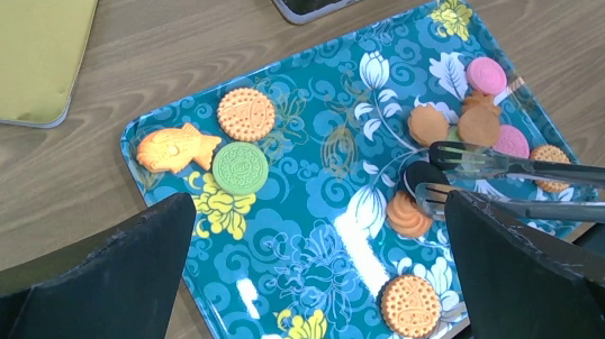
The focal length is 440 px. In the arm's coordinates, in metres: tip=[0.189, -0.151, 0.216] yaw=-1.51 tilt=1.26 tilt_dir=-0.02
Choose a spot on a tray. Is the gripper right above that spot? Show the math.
Tray: at (290, 264)
Spot straight below the gripper: (256, 266)
Error right in the image ≈ 0.026 m
Error up in the image ≈ 0.002 m
Image right, in the arm's axes = (cos(yaw), sin(yaw)) = (cos(-1.51), sin(-1.51)) = (0.061, -0.998)
Image up, in the arm's axes = (-sin(yaw), cos(yaw)) = (0.998, 0.061)
Move = error right · image right + error up · image up = 0.026 · (0.061, -0.998) + 0.002 · (0.998, 0.061) = (0.004, -0.026) m
New position = tip + move = (0.189, -0.151) + (0.004, -0.026) = (0.193, -0.177) m
Length of the move = √(0.004² + (-0.026)²) = 0.026 m
Lined up (within 0.02 m)? 0.026 ≥ 0.02, so no
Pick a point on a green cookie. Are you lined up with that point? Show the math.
Green cookie: at (241, 168)
Spot straight below the gripper: (256, 266)
Error right in the image ≈ -0.017 m
Error up in the image ≈ 0.074 m
Image right, in the arm's axes = (cos(yaw), sin(yaw)) = (cos(-1.51), sin(-1.51)) = (0.061, -0.998)
Image up, in the arm's axes = (-sin(yaw), cos(yaw)) = (0.998, 0.061)
Move = error right · image right + error up · image up = -0.017 · (0.061, -0.998) + 0.074 · (0.998, 0.061) = (0.073, 0.021) m
New position = tip + move = (0.189, -0.151) + (0.073, 0.021) = (0.262, -0.130) m
Length of the move = √(0.073² + 0.021²) = 0.076 m
Lined up (within 0.02 m)? 0.076 ≥ 0.02, so no
